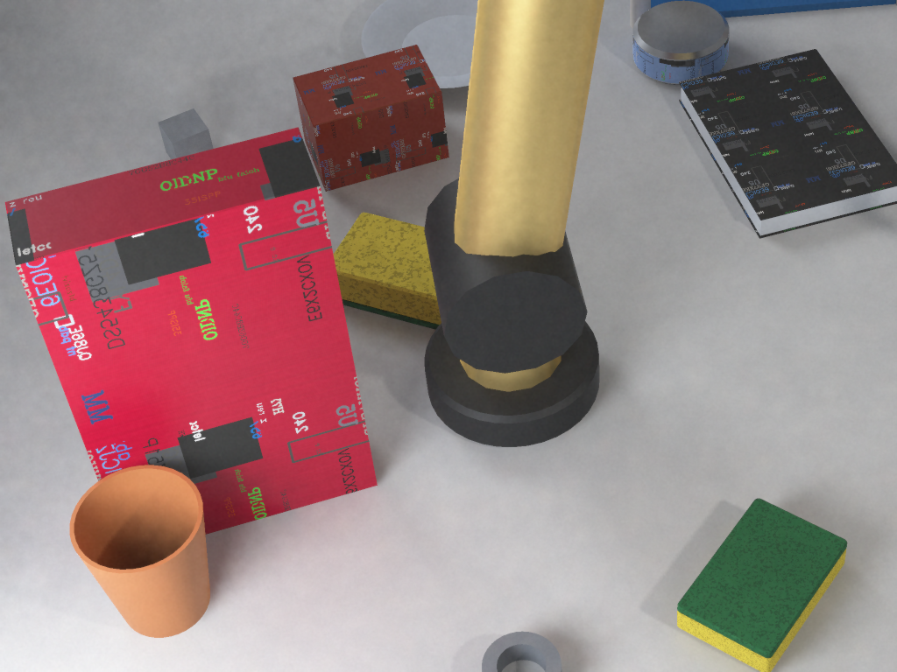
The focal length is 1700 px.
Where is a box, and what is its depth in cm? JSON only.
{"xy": [202, 325], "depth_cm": 107.2}
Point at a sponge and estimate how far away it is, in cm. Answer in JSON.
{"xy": [387, 270], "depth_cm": 132.9}
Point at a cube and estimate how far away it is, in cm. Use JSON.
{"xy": [185, 135], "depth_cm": 147.1}
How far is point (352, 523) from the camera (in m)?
1.211
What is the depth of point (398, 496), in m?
1.224
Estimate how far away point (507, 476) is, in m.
1.228
